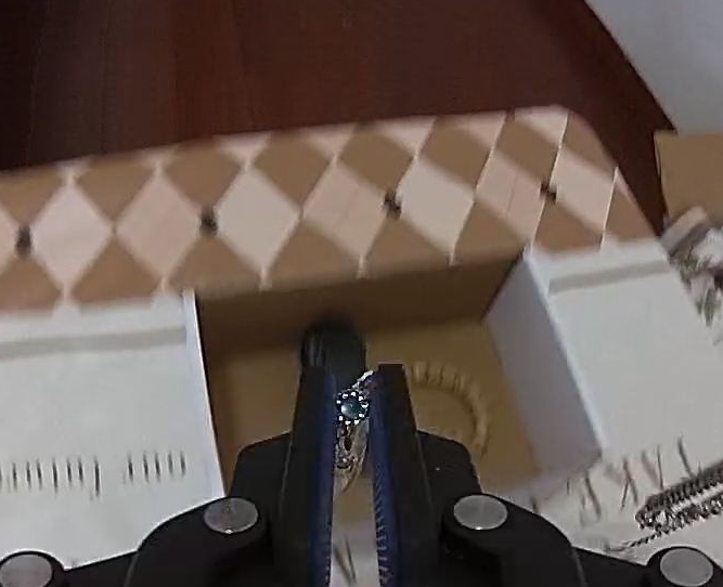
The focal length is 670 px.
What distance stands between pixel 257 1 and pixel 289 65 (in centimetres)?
20.9

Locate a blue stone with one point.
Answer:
[351, 402]

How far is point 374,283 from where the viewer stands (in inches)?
13.42

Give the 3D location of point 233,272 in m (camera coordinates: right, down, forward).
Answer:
(-0.077, -0.012, 0.399)

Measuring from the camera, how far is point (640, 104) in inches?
46.90

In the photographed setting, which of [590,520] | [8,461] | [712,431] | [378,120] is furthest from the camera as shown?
[378,120]

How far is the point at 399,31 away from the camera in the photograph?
125.0 centimetres

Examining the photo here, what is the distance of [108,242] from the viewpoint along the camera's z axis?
39.4cm

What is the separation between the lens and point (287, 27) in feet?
3.962

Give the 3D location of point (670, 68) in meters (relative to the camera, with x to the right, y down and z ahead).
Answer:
(0.578, -0.401, 1.089)

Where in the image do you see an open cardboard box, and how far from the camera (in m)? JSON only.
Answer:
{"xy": [449, 309], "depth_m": 0.386}

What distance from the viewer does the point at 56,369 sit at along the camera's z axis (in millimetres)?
348

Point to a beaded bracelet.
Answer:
(466, 394)

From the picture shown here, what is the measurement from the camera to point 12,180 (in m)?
0.403

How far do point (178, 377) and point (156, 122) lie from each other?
0.791 m

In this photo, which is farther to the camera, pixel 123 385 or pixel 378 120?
pixel 378 120

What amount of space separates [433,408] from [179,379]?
0.143 meters

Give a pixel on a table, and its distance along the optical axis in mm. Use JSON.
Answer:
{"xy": [147, 211], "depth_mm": 409}

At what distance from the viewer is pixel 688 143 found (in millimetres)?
838

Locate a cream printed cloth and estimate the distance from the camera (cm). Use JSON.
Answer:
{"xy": [17, 448], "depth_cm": 32.1}

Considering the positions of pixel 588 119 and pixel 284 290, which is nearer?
pixel 284 290

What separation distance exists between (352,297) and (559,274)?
0.540 ft
